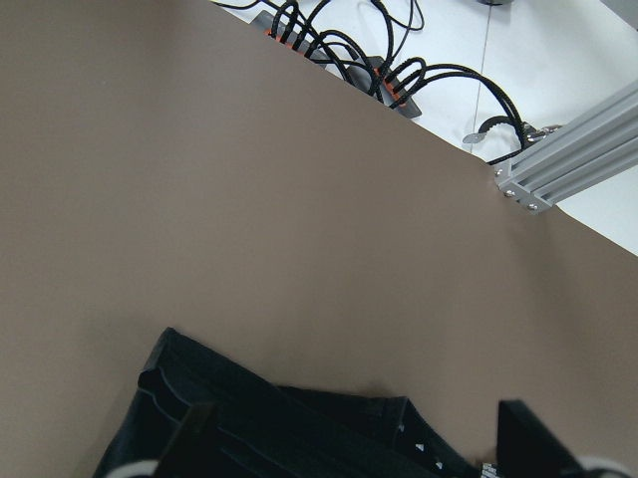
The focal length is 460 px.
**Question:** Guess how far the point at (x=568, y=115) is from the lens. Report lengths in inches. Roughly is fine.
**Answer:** 32 in

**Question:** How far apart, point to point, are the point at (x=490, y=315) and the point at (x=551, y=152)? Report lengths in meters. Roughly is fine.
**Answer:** 0.18 m

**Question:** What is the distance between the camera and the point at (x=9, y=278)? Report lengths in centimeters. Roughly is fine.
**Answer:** 29 cm

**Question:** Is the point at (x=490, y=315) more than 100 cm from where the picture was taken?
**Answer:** no

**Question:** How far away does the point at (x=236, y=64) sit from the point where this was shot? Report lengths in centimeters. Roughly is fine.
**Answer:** 43 cm

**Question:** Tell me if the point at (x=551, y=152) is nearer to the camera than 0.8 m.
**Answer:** yes

